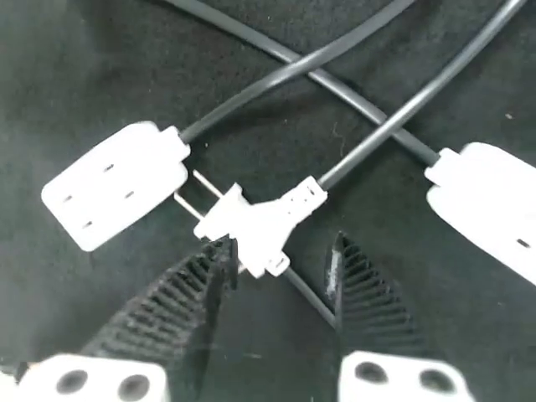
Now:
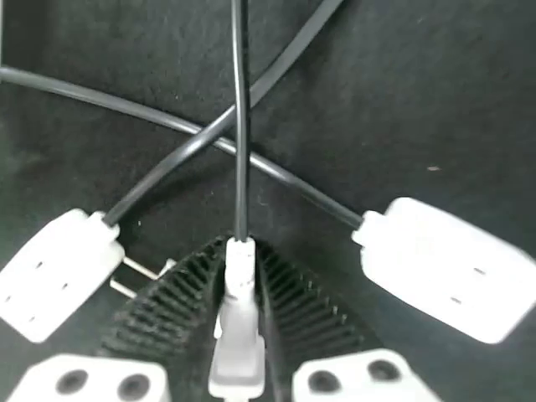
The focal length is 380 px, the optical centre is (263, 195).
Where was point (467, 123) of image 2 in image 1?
out of view
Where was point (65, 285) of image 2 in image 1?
[130, 193]
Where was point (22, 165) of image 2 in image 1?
[98, 71]
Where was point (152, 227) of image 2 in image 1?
[219, 150]
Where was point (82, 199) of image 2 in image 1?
[154, 113]
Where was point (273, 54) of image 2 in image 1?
out of view
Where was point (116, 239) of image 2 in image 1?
[184, 160]
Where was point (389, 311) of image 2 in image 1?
[442, 258]
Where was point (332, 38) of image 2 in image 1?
out of view
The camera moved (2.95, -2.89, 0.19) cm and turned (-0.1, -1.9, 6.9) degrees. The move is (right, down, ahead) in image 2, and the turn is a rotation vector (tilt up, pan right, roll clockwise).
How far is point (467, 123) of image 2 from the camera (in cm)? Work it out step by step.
In image 1: out of view, so can't triangulate
Depth by eye ~ 12.1 cm
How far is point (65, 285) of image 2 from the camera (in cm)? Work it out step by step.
In image 1: (130, 193)
Lens distortion: small
Corrected for the turn = (130, 193) rotated by (0.1, 1.9, -6.9) degrees = (145, 207)
Shift in x = 145 - 65 = 80 px
Pixels from centre = 145 - 263 = -118 px
Depth = (focal length * move right - pixels from centre * move ahead) / shift = (380 * 2.95 - (-118) * 0.19) / 80 = (1121 - (-22.42)) / 80 = 1143.42 / 80 = 14.3 cm
